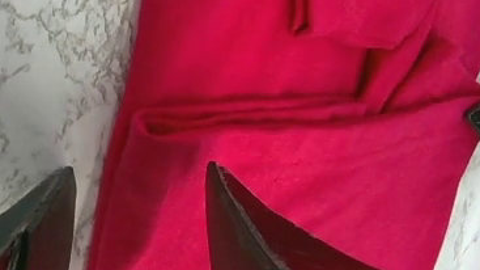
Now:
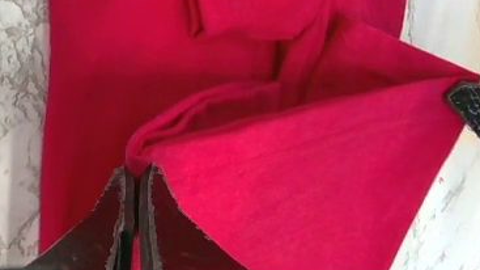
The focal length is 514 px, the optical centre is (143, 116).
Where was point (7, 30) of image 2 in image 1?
out of view
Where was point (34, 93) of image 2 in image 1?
[117, 73]
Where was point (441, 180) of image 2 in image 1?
out of view
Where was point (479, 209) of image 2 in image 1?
out of view
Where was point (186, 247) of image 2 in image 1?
on the gripper
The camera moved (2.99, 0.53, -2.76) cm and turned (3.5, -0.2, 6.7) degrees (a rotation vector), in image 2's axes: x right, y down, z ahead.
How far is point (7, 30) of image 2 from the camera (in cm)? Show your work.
Match in image 1: out of view, so can't triangulate
Depth ≈ 16.9 cm
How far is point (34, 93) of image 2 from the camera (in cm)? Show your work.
Match in image 1: (117, 73)
Lens distortion: small
Without the rotation = (117, 73) rotated by (-3.5, 0.2, -6.7) degrees = (116, 108)
Parallax in x = 116 - 34 = 82 px
Pixels from centre = 116 - 143 = -27 px
Depth = (focal length × move right - pixels from centre × move ahead) / parallax = (514 × 2.99 - (-27) × (-2.76)) / 82 = (1536.86 - 74.52) / 82 = 1462.34 / 82 = 17.8 cm
